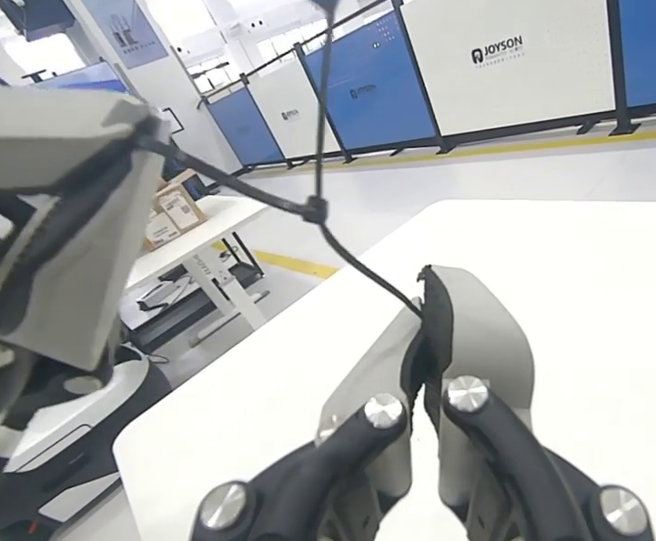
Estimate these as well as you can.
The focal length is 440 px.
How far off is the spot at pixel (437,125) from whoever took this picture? 3.13 meters
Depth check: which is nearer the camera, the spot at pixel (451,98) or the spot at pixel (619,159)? The spot at pixel (619,159)
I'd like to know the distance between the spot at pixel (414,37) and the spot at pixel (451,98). 0.46 meters
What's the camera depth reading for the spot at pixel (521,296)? 0.39 meters
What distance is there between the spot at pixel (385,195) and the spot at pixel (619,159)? 1.49 meters
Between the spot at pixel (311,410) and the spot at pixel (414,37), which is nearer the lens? The spot at pixel (311,410)
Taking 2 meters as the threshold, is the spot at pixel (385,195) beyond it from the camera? Yes
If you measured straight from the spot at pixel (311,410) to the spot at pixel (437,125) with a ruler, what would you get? 3.13 meters
